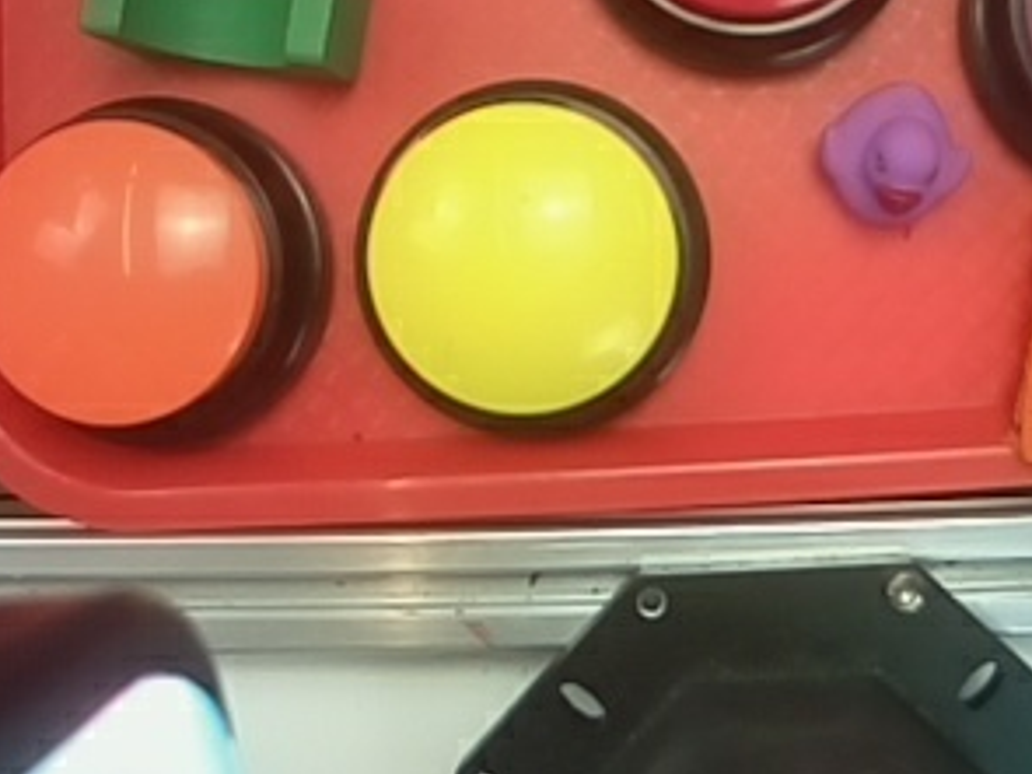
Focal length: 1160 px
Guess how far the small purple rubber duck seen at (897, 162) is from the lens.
26 centimeters
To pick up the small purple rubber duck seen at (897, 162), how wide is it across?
3 centimeters
